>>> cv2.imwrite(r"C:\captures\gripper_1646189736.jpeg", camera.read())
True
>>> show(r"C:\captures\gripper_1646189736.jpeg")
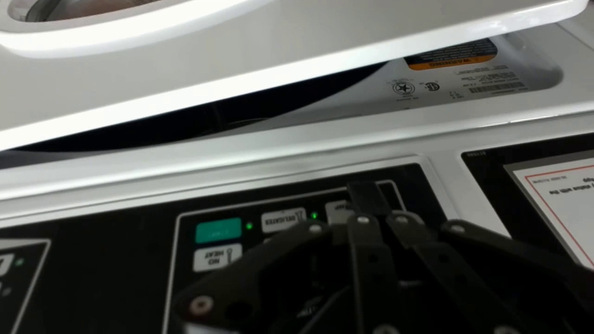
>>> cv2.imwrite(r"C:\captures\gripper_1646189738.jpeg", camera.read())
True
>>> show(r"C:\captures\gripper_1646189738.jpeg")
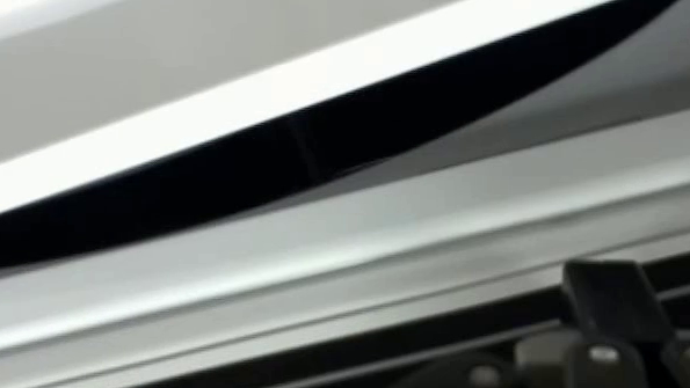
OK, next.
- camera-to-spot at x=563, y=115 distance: 25.8cm
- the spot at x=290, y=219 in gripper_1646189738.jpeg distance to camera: 22.3cm
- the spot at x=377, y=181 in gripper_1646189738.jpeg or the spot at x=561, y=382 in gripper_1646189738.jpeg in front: the spot at x=561, y=382 in gripper_1646189738.jpeg
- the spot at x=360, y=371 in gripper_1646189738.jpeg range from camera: 18.6cm
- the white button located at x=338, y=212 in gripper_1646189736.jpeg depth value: 18.2cm
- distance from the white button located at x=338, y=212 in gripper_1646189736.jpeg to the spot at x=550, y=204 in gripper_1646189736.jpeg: 11.3cm
